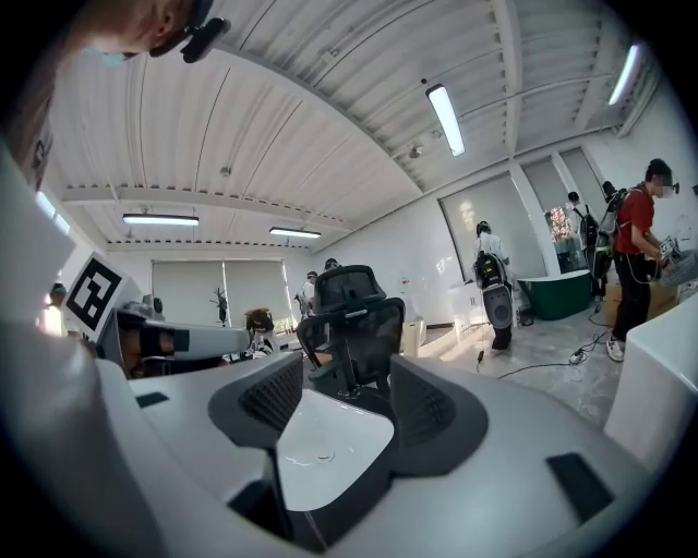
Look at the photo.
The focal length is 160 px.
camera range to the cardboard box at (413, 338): 365 mm.
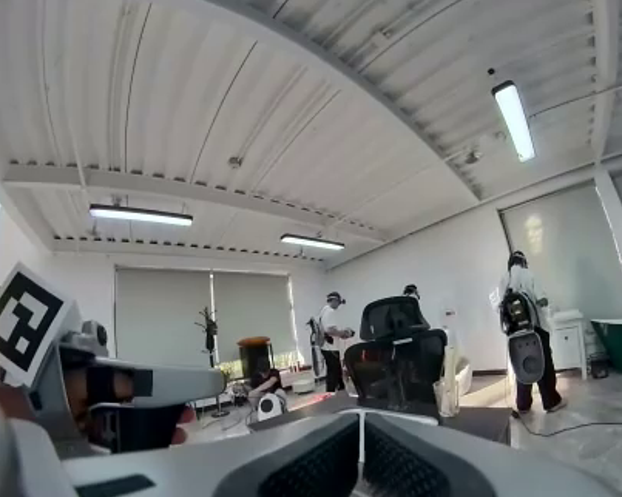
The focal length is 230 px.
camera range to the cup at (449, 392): 501 mm.
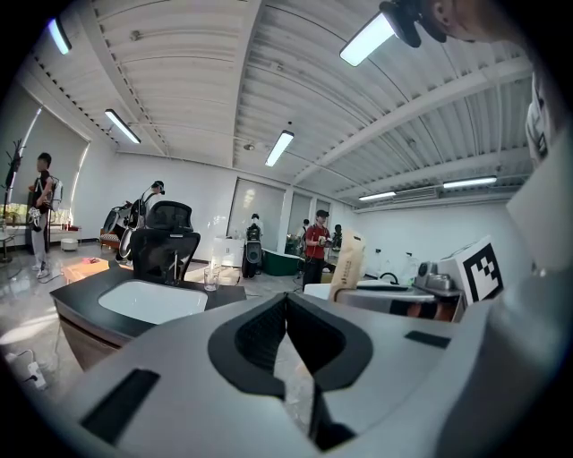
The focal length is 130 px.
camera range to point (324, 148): 2378 mm.
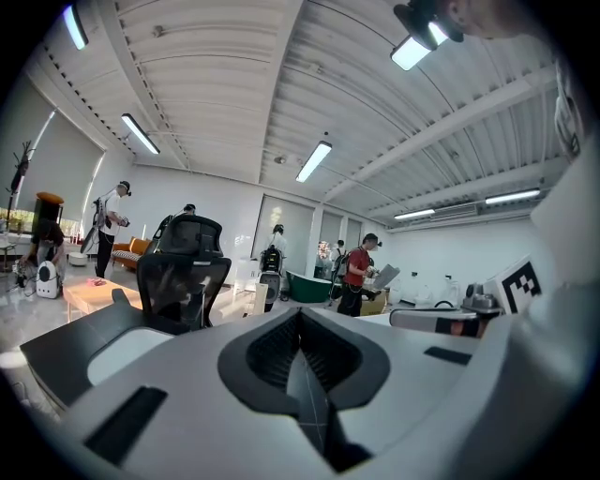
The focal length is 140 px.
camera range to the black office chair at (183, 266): 502 mm.
